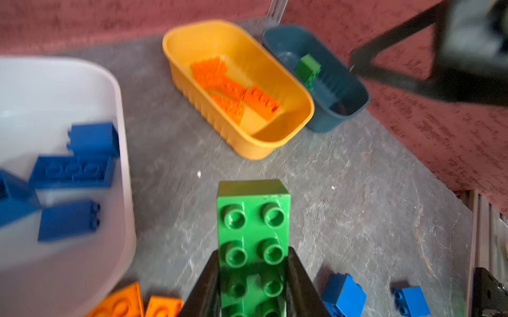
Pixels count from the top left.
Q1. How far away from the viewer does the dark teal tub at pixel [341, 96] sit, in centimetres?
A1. Roughly 42.9 centimetres.

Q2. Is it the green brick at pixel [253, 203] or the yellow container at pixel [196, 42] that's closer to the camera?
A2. the green brick

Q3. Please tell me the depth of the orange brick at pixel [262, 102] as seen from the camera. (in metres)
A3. It's 0.330 metres away.

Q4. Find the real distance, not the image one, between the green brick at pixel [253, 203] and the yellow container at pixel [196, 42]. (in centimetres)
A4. They're about 34.4 centimetres apart.

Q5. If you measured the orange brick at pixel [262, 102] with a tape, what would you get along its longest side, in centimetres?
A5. It comes to about 6.5 centimetres.

